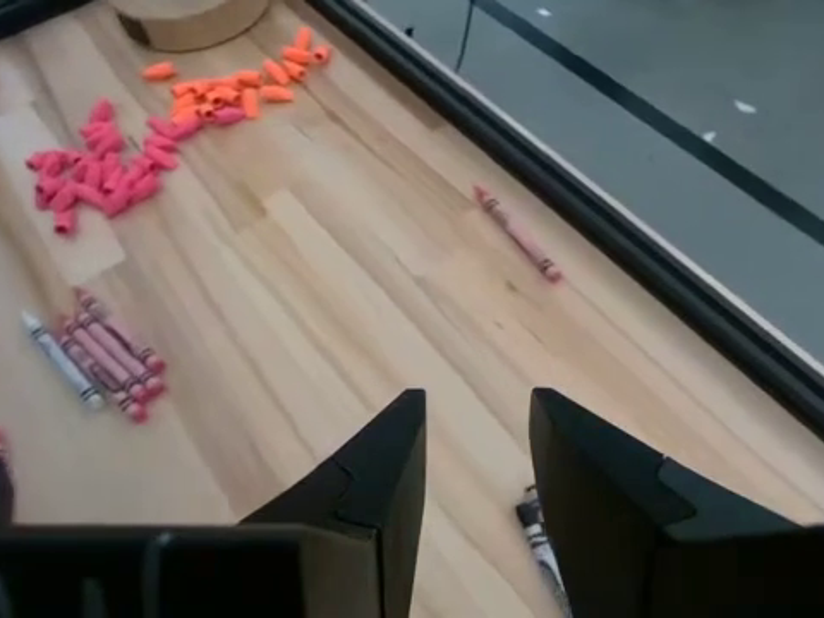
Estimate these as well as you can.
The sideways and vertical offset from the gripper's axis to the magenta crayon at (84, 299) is 0.24 meters to the left and 0.06 meters down.
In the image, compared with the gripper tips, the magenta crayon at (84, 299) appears higher.
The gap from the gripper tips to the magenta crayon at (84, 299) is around 0.35 meters.
